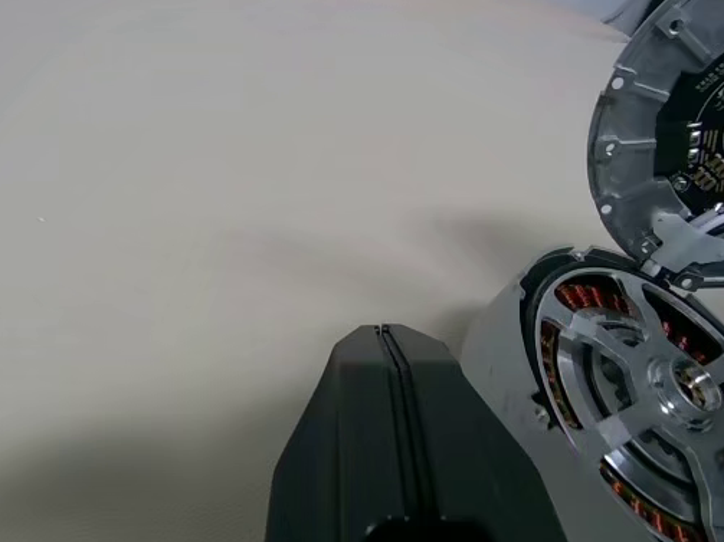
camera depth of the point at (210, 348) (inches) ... 6.1
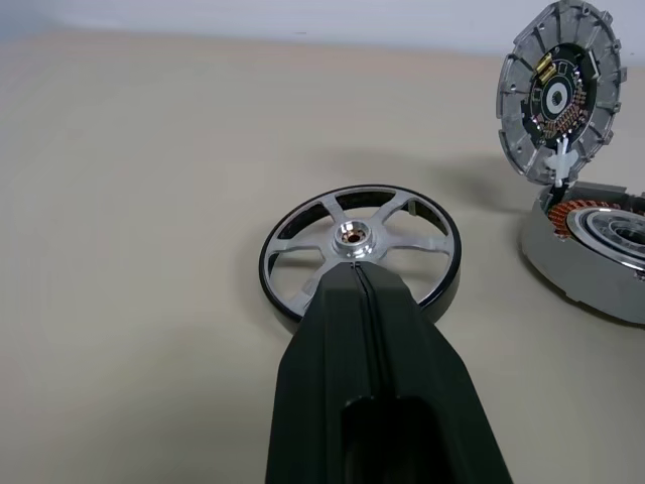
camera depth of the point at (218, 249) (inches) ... 7.8
